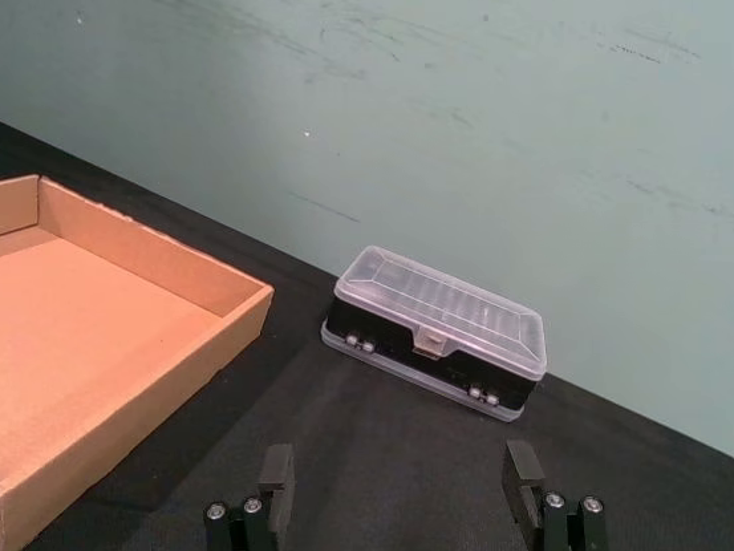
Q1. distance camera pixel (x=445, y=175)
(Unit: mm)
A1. Around 675 mm

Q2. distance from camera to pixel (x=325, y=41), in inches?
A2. Around 26.3 in

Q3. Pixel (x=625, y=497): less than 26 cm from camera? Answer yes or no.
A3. No

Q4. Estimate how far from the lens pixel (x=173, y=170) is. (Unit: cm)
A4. Around 80.9 cm

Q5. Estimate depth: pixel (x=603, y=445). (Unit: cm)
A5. Around 38.4 cm

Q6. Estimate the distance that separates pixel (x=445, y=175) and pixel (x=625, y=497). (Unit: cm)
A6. Around 43.6 cm

